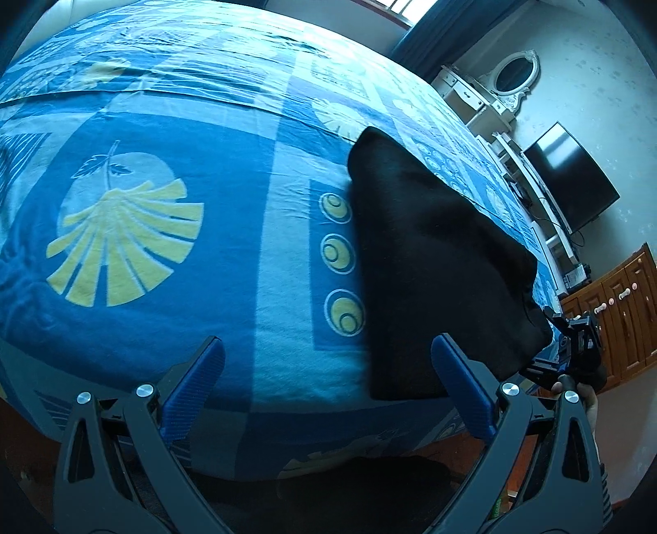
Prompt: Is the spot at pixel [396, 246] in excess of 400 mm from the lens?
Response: no

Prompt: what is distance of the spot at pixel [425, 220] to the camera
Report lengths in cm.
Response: 21.1 cm

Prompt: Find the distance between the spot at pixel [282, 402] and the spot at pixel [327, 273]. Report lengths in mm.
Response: 99 mm

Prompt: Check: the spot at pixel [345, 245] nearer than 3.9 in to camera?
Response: no

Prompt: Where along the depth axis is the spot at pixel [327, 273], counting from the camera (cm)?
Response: 19.2 cm

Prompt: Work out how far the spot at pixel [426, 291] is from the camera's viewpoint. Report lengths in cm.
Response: 18.0 cm

